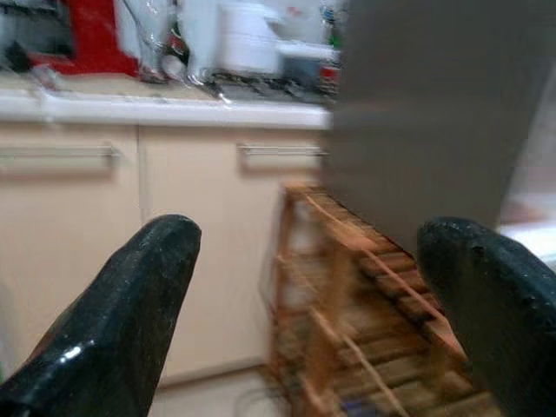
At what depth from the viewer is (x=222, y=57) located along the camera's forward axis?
95.8cm

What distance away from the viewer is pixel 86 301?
0.061 metres

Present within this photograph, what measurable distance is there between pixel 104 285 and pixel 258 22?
0.987m

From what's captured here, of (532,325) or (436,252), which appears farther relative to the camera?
(436,252)

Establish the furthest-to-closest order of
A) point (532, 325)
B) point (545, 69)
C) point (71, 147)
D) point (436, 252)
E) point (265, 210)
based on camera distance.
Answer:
1. point (265, 210)
2. point (71, 147)
3. point (545, 69)
4. point (436, 252)
5. point (532, 325)

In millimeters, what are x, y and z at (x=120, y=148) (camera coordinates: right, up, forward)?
(-284, 99, 628)

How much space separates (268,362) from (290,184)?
1.873 feet

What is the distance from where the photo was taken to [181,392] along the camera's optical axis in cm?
92.8

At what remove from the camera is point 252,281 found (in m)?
0.847

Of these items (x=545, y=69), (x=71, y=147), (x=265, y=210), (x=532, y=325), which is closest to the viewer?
(x=532, y=325)

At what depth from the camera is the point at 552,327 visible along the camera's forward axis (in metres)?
0.060

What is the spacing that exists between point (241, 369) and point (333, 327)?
1.687 ft

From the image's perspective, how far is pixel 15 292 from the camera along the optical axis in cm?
66.7

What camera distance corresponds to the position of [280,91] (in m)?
0.862

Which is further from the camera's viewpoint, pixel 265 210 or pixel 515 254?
pixel 265 210

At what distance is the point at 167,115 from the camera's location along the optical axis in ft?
2.063

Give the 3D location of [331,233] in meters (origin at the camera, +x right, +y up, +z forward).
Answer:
(0.093, -0.051, 0.611)

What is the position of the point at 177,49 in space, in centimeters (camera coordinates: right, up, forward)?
(-26.6, 41.2, 92.6)

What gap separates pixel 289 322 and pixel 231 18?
32.13 inches

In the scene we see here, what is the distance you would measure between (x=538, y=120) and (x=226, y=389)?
931mm

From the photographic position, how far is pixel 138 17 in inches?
35.57

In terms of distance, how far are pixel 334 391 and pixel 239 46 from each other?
2.855 ft

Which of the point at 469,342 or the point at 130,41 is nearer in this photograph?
the point at 469,342
